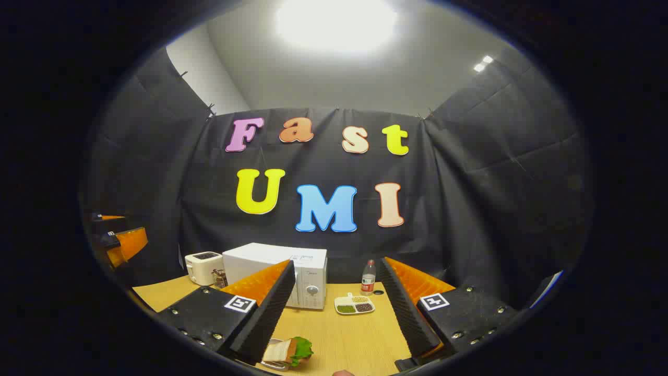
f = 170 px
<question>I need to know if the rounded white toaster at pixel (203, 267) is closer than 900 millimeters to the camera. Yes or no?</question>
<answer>yes</answer>
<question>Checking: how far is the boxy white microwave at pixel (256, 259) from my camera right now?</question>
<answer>about 511 millimeters</answer>
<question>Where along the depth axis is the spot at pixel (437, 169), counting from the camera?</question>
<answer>about 952 millimeters</answer>
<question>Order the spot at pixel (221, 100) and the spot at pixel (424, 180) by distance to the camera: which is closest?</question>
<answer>the spot at pixel (424, 180)</answer>
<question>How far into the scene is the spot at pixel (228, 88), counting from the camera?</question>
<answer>about 1644 millimeters</answer>
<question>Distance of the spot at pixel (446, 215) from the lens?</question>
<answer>about 823 millimeters</answer>
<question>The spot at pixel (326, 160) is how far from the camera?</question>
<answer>about 991 millimeters</answer>
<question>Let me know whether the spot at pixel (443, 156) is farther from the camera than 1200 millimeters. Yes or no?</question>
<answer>no</answer>
